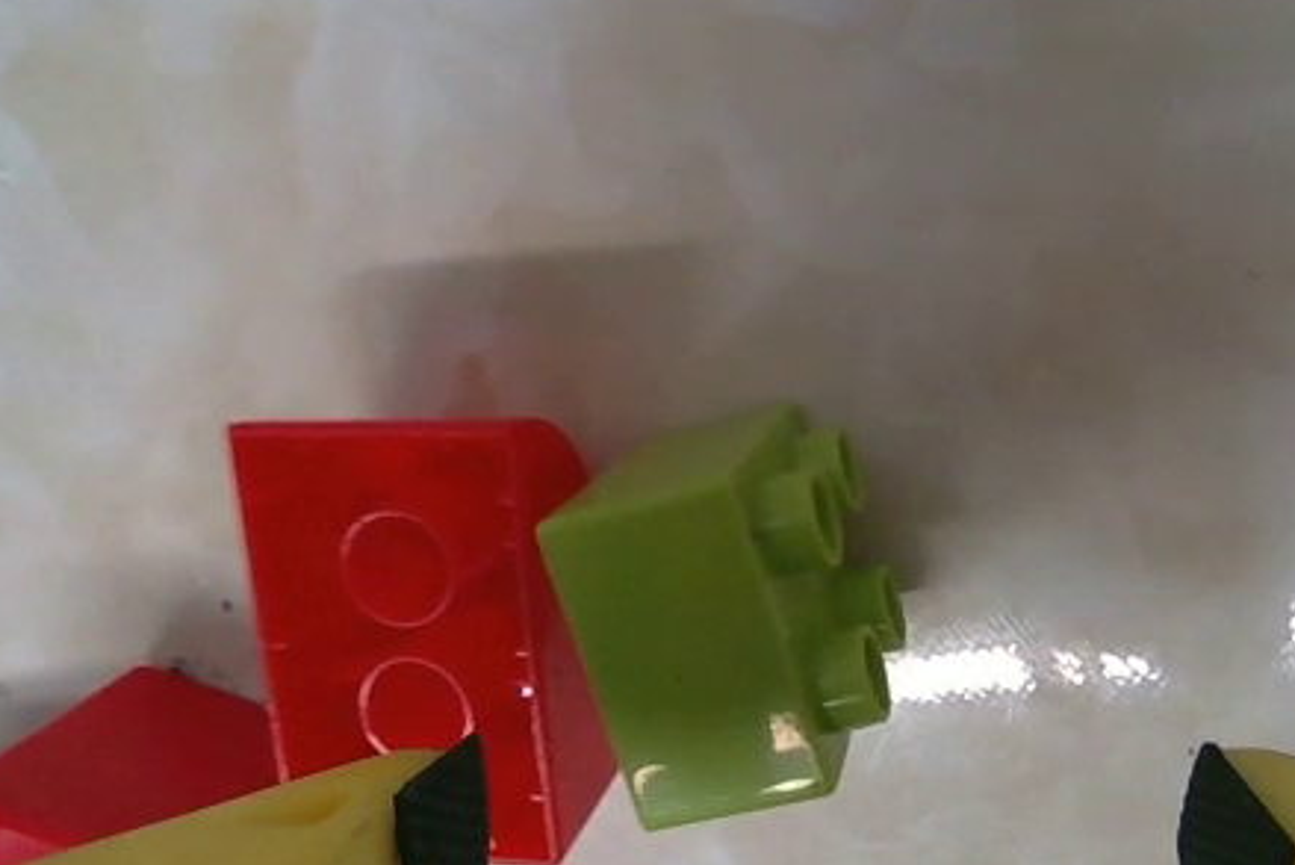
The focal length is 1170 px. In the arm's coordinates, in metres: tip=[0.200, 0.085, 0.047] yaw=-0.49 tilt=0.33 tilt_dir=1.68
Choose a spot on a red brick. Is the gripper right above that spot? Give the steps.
Red brick: at (396, 594)
Going straight down, the gripper lands at: (858, 726)
Gap right in the image ~ -0.048 m
Gap up in the image ~ 0.009 m
Image right, in the arm's axes = (cos(yaw), sin(yaw)) = (cos(-0.49), sin(-0.49)) = (0.882, -0.471)
Image up, in the arm's axes = (-sin(yaw), cos(yaw)) = (0.471, 0.882)
Move = gap right * image right + gap up * image up = -0.048 * (0.882, -0.471) + 0.009 * (0.471, 0.882) = (-0.038, 0.031) m
Target = tip + move = (0.200, 0.085) + (-0.038, 0.031) = (0.162, 0.116) m
Distance to move = sqrt((-0.038)**2 + 0.031**2) = 0.049 m
Lined up (within 0.02 m)? 0.049 >= 0.02, so no
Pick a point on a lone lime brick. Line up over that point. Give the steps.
Lone lime brick: at (721, 609)
Going straight down, the gripper lands at: (858, 726)
Gap right in the image ~ -0.012 m
Gap up in the image ~ 0.013 m
Image right, in the arm's axes = (cos(yaw), sin(yaw)) = (cos(-0.49), sin(-0.49)) = (0.882, -0.471)
Image up, in the arm's axes = (-sin(yaw), cos(yaw)) = (0.471, 0.882)
Move = gap right * image right + gap up * image up = -0.012 * (0.882, -0.471) + 0.013 * (0.471, 0.882) = (-0.004, 0.017) m
Target = tip + move = (0.200, 0.085) + (-0.004, 0.017) = (0.196, 0.102) m
Distance to move = sqrt((-0.004)**2 + 0.017**2) = 0.017 m
Lined up before moving (within 0.02 m)? 0.017 < 0.02, so yes
